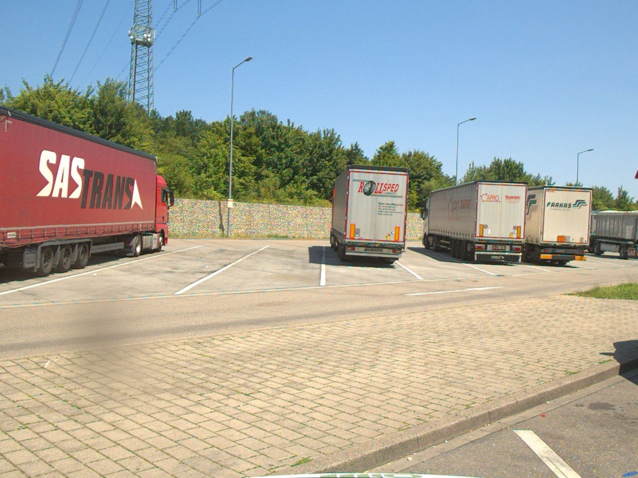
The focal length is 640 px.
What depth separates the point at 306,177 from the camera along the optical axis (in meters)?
59.7

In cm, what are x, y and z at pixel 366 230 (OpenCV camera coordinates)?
(200, -34, 2686)

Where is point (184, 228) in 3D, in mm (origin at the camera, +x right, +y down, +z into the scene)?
(-9548, -757, 46197)

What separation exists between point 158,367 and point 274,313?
17.6ft

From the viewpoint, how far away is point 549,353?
25.9 ft

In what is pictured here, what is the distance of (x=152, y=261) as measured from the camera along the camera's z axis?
24.7 metres

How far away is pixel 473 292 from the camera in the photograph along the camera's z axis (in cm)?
1695

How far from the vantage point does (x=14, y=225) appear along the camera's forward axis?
15.8 m

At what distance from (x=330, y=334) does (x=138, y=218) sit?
18.6 m

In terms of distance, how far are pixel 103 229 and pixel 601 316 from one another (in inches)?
639

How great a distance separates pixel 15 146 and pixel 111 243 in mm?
8766

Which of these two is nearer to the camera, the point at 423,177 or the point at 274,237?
the point at 274,237

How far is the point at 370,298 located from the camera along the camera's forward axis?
14.9 metres

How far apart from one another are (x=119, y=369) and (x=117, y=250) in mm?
19207

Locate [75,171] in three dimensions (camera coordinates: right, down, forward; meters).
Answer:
(-7.19, -1.91, 19.19)

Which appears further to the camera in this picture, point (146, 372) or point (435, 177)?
point (435, 177)

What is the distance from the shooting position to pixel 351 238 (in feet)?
87.6

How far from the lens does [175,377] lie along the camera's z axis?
6.17m

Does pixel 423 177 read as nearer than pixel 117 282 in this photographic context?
No

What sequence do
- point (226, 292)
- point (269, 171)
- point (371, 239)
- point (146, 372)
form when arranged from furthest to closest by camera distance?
point (269, 171)
point (371, 239)
point (226, 292)
point (146, 372)

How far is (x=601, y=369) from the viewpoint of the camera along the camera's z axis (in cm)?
706

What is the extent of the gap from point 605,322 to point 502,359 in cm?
421

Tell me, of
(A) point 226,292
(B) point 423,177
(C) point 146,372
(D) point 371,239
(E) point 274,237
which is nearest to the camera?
(C) point 146,372
